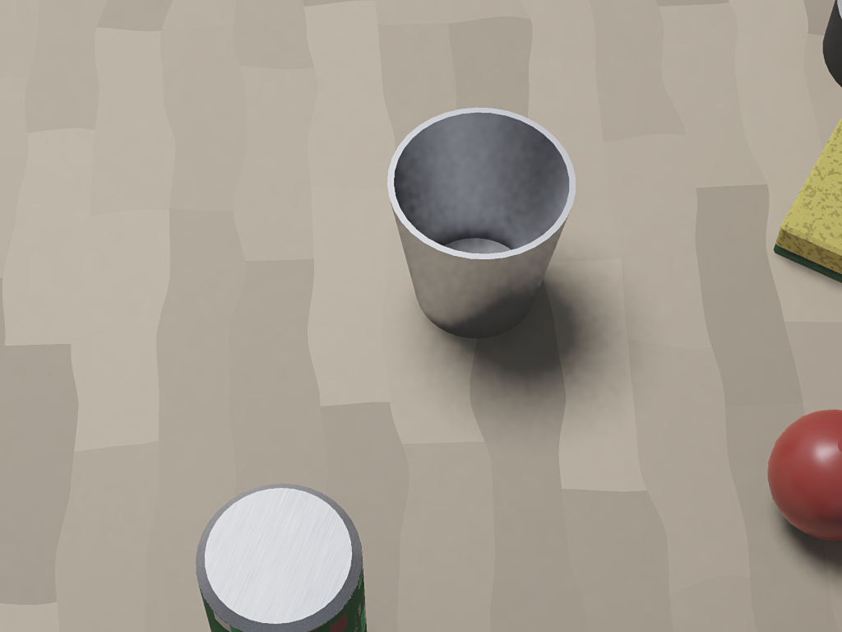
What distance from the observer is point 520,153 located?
83.5 centimetres

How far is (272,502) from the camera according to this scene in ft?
2.222

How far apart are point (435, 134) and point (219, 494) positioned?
20.4 cm

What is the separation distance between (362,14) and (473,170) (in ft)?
0.567

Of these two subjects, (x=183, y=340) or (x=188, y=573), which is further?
(x=183, y=340)

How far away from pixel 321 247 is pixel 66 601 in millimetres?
230

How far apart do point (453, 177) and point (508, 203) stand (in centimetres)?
3.3

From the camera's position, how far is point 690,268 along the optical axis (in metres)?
0.885

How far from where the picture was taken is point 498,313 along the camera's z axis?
0.837 meters

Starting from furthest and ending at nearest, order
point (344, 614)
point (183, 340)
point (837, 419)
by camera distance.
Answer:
point (183, 340)
point (837, 419)
point (344, 614)

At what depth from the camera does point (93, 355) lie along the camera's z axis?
855 millimetres

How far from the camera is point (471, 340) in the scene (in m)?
0.861

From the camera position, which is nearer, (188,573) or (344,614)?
(344,614)

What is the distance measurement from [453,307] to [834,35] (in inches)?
11.20

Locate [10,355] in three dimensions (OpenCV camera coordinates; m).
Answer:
(-0.208, 0.020, 0.855)

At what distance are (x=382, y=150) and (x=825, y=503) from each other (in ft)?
1.032

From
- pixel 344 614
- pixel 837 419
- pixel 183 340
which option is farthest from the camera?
pixel 183 340

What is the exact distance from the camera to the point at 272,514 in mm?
674

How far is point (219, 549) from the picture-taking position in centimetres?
66.6

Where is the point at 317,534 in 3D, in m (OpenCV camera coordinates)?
(-0.041, 0.087, 0.670)

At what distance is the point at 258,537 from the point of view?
26.34 inches

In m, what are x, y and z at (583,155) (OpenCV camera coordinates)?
(0.089, -0.088, 0.925)
